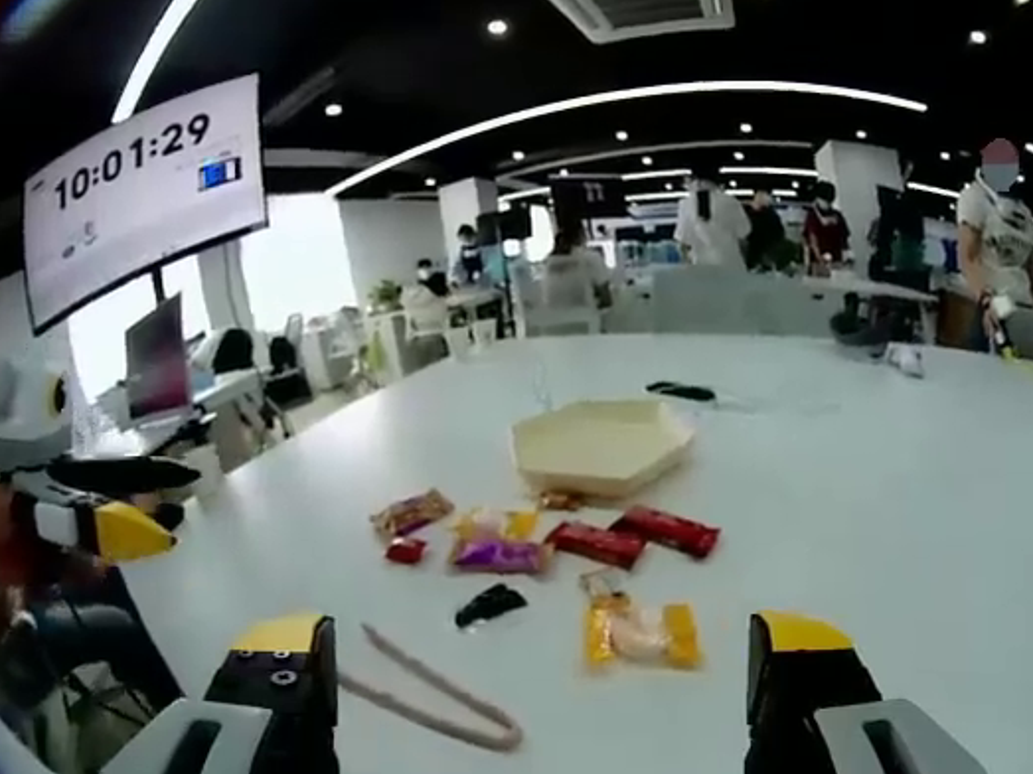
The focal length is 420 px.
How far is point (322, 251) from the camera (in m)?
4.605
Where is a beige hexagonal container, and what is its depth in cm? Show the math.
Pixel: (603, 449)
Edges: (514, 448), (686, 448)
Size in the image = 686 - 514 = 172 px
Real size ≈ 20.0 cm
Distance from the camera = focal length · real size / size in the image = 420 · 20.0 / 172 = 48.8 cm
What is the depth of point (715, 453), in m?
0.461
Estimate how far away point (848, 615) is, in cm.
21.3
